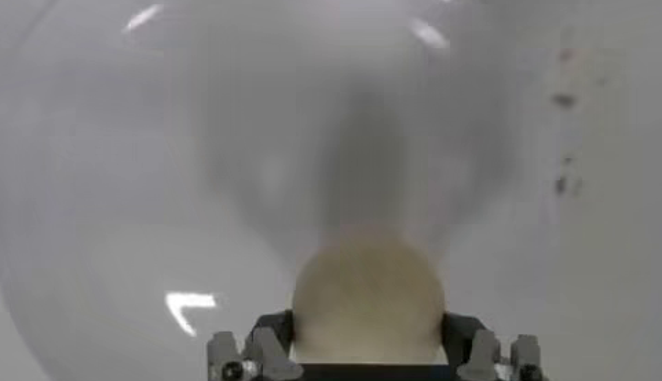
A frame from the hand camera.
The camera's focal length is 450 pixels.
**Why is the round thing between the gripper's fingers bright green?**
It's not green; it's pale tan.

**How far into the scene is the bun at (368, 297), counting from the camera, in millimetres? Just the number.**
213

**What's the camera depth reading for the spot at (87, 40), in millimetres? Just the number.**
246

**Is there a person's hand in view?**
No, there is no hand in view.

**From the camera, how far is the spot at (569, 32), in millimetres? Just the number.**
287

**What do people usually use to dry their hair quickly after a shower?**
A hair dryer

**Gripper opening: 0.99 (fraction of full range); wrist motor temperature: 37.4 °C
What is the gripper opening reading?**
0.99 of full range

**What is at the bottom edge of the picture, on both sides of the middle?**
The gripper's fingers

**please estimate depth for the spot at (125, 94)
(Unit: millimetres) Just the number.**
256

